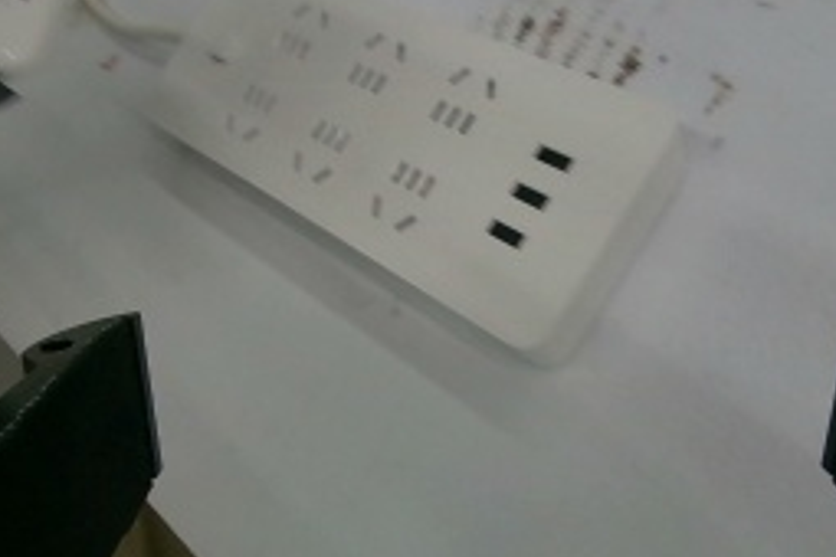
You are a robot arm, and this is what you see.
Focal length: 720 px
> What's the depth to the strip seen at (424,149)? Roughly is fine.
24 cm
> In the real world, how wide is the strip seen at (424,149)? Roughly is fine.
8 cm
